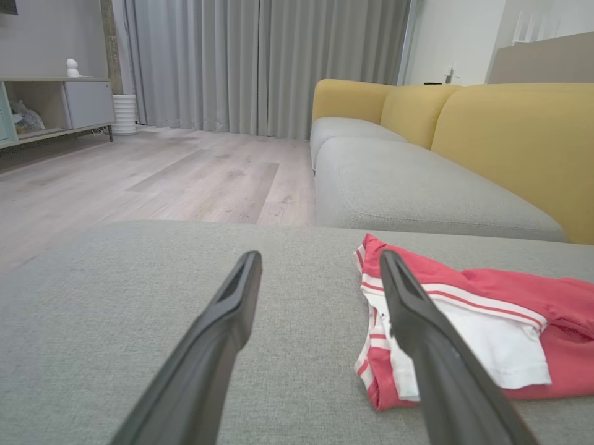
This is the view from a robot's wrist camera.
| the spot at pixel 281,125 depth | 354 cm. |
| the spot at pixel 219,38 → the spot at pixel 268,49 length | 51 cm. |
| which nearer the spot at pixel 408,229 vs the spot at pixel 219,38 | The spot at pixel 408,229. |
